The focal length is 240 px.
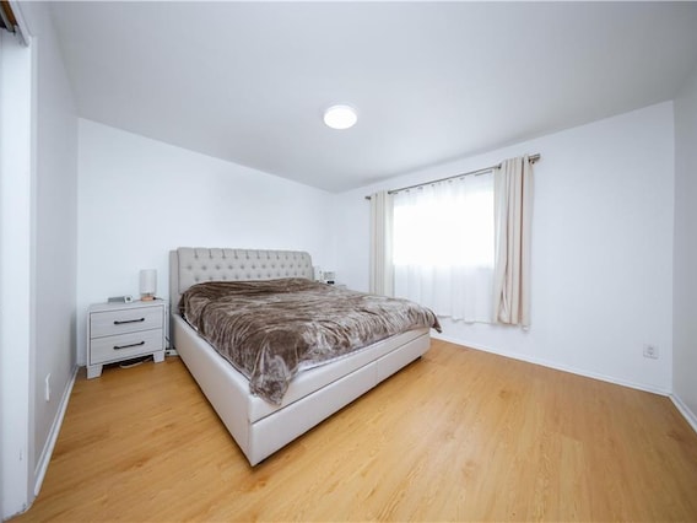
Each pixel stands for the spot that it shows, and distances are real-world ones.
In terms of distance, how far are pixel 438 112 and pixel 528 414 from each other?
2508mm

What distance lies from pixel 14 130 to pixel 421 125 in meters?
2.68

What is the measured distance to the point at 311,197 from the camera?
4295 millimetres

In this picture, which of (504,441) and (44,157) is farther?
(504,441)

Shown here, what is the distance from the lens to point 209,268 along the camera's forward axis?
9.44 feet

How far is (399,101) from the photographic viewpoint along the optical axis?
2034 millimetres

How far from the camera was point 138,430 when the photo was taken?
4.73 ft

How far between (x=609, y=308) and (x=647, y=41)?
2026 millimetres

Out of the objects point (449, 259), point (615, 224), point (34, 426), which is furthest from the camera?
point (449, 259)

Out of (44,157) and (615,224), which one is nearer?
(44,157)

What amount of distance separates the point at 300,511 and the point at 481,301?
2801mm

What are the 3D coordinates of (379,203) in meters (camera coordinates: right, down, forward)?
(0.47, -0.94, 3.90)

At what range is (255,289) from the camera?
2783 millimetres

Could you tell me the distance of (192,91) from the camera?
1.86 meters

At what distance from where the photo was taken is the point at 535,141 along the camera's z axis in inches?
106

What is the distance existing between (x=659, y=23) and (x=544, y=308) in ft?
7.31

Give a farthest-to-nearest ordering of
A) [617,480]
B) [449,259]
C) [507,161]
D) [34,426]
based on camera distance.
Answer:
[449,259] > [507,161] > [617,480] > [34,426]

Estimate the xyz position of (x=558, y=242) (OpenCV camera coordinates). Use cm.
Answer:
(213, -20, 257)

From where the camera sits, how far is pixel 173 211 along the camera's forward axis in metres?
2.75

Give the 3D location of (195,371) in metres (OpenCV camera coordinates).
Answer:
(-1.27, 0.90, 1.93)

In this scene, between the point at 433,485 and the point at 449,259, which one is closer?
the point at 433,485

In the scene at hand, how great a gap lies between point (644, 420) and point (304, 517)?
235 centimetres

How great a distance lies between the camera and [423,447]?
143cm
